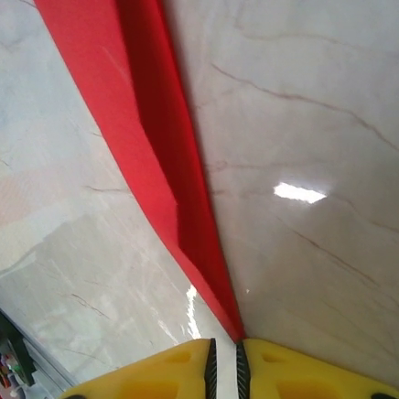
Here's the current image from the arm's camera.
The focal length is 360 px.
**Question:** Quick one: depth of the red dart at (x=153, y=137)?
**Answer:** 8.2 centimeters.

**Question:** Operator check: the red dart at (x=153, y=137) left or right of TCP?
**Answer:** Left.

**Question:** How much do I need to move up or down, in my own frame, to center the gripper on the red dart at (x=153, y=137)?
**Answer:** 5.3 centimeters up.

